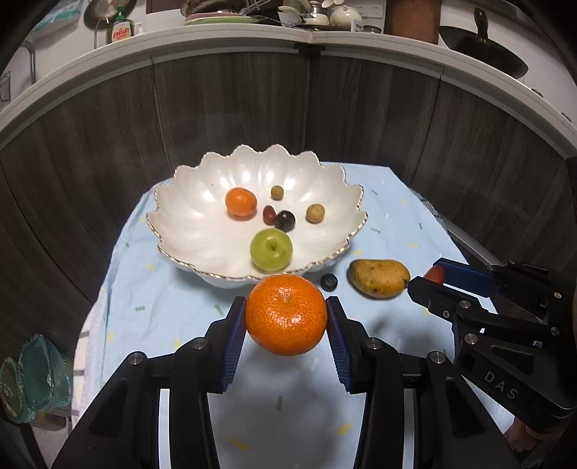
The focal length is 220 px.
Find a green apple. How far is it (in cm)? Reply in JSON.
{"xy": [271, 246], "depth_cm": 23.4}
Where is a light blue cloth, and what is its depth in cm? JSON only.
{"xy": [287, 412], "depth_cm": 15.6}
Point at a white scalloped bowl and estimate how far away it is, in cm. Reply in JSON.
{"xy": [205, 241], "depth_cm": 28.6}
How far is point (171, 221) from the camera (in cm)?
26.8
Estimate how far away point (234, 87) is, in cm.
42.4
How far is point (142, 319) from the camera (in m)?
0.21
